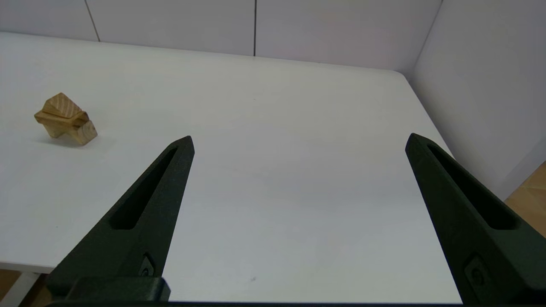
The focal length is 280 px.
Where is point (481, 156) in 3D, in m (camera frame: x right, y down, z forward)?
(0.313, 0.001, 0.412)

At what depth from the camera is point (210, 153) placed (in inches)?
15.61

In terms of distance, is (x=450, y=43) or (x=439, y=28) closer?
(x=450, y=43)

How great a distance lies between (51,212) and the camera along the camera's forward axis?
305 millimetres

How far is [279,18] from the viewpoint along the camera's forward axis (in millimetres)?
604

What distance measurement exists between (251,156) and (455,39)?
43.8 centimetres

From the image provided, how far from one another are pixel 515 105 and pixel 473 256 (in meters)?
0.40

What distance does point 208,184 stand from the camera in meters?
0.35

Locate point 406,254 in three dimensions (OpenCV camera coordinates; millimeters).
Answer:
(142, 106, 294)

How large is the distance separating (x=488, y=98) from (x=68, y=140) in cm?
62.2

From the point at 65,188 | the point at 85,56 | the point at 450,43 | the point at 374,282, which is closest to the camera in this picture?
the point at 374,282

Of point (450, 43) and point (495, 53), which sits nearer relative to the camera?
point (495, 53)

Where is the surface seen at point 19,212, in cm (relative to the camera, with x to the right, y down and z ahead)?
(-28.1, 6.3, 30.3)

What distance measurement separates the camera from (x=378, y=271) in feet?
0.91

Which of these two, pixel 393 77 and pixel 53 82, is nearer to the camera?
pixel 53 82

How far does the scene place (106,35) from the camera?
65.9 centimetres

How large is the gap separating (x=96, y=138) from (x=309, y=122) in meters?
0.33

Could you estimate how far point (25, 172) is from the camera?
347 mm

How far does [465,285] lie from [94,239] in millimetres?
105

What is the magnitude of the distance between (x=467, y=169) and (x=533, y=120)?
4.94 inches

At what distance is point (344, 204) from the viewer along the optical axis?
0.34 metres

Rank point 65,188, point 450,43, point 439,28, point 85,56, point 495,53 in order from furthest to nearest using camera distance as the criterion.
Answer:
point 85,56 → point 439,28 → point 450,43 → point 495,53 → point 65,188

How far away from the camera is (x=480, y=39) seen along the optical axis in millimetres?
438
